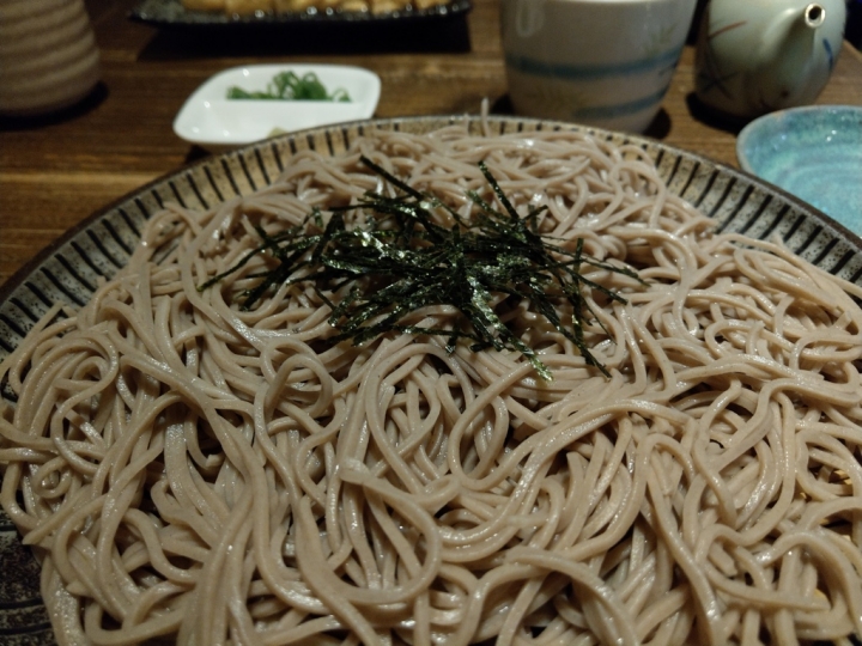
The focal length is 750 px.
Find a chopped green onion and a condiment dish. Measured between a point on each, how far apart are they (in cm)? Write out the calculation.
Chopped green onion: at (291, 90), depth: about 33.2 cm
Condiment dish: at (272, 115), depth: about 31.1 cm
Gap across the image: about 1.7 cm
Depth gap = 33.2 - 31.1 = 2.1 cm
Straight-line distance = sqrt(gap across the image^2 + depth gap^2) = sqrt(1.7^2 + 2.1^2) = 2.7 cm
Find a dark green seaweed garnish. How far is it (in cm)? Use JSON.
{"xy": [430, 268], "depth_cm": 19.1}
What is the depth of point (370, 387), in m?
0.176
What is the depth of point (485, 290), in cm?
18.9
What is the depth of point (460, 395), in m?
0.184
